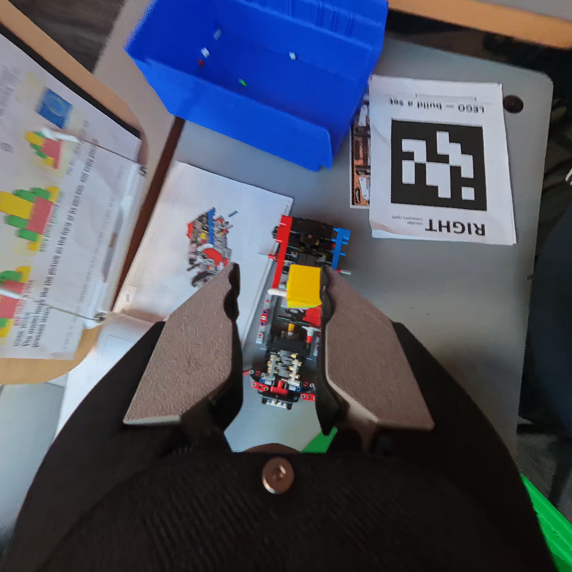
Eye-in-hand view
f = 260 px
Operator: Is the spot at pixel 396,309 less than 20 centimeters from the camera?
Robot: no
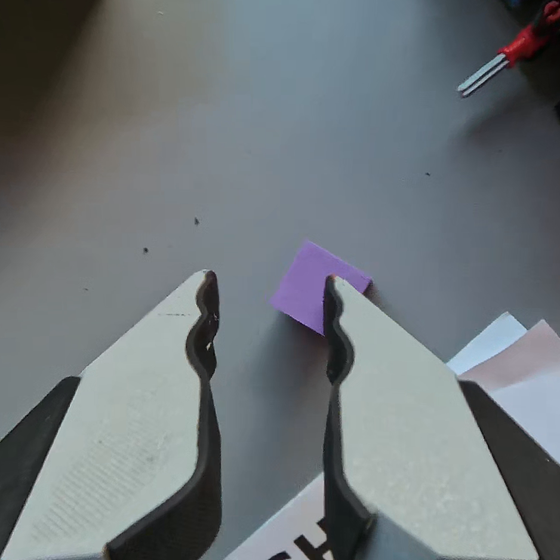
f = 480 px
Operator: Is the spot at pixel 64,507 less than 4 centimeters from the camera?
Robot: no
